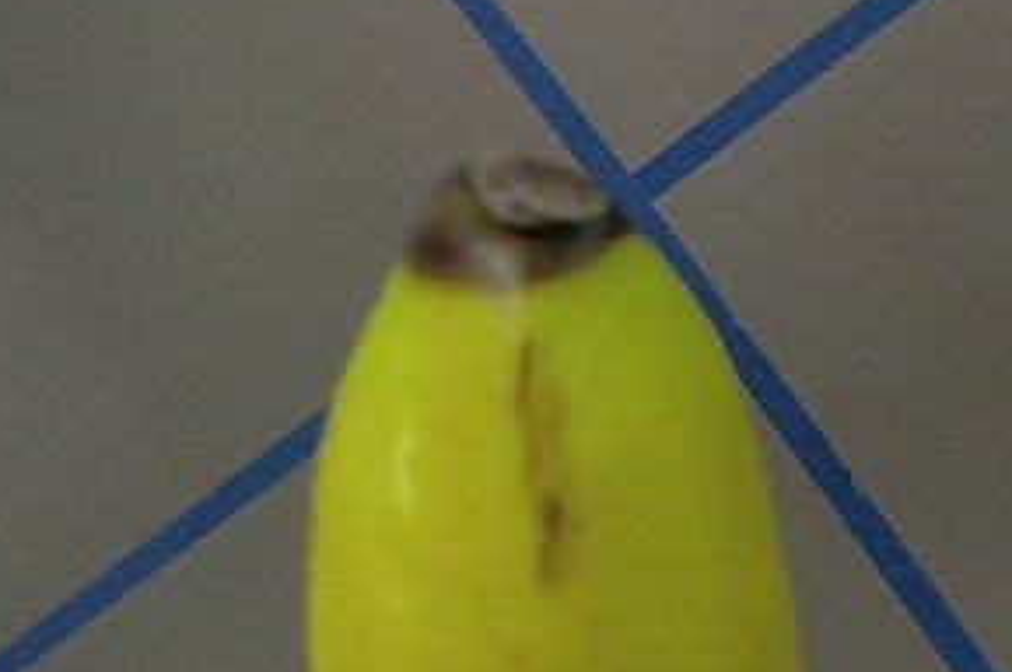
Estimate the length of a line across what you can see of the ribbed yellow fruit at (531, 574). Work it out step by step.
Actual size ≈ 3.4 cm
Edges: (309, 597), (779, 549)
Apparent size = √((779 - 309)² + (597 - 549)²) = 472 px
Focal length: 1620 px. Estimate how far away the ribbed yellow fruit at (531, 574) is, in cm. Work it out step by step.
Distance from the camera = focal length · actual size / apparent size = 1620 · 3.4 / 472 = 11.7 cm
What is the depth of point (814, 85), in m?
0.453
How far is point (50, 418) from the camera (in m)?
0.527
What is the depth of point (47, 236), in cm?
52.7
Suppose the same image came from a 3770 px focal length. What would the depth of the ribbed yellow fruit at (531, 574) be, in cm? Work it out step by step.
Distance from the camera = focal length · actual size / apparent size = 3770 · 3.4 / 472 = 27.2 cm
